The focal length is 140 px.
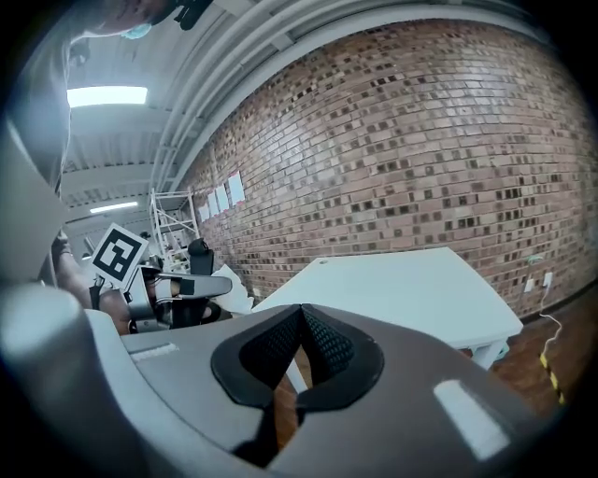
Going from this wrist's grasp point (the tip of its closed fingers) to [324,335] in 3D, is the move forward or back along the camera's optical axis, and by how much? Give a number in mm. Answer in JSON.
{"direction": "back", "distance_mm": 31}

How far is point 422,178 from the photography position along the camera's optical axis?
22.17 inches

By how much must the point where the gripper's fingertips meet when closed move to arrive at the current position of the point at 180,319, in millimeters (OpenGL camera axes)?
(-156, -60, -34)

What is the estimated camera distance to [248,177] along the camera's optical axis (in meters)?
1.18

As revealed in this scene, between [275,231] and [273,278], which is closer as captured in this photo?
[275,231]

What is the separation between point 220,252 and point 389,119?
2137 millimetres

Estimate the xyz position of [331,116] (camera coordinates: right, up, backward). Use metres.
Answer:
(0.191, 0.757, -0.718)

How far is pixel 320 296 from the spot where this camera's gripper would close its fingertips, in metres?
0.44

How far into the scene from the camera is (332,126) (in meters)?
0.73

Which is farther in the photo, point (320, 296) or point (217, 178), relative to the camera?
point (217, 178)

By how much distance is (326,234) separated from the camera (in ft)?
3.00

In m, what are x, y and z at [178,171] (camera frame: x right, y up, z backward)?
(-2.545, 1.366, -2.251)

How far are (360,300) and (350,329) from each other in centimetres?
42.3

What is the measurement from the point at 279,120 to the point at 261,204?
0.70 metres

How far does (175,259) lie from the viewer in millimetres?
1812

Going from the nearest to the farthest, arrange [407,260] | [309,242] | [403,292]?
[403,292]
[407,260]
[309,242]

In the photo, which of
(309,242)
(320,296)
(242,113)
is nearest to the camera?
(320,296)

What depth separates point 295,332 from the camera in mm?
94

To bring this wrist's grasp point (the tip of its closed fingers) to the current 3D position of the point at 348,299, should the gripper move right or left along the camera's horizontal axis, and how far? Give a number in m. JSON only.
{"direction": "right", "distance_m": 0.171}

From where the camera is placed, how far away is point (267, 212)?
3.741 ft

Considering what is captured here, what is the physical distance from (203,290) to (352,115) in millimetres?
1031

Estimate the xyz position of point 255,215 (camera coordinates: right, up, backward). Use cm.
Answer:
(-40.5, 19.2, -122.2)

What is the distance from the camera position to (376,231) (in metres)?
0.75

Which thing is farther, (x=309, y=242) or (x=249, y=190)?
(x=249, y=190)

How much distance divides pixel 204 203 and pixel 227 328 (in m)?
2.19

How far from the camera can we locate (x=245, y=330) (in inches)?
2.60

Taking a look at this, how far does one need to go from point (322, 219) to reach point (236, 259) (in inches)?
45.08
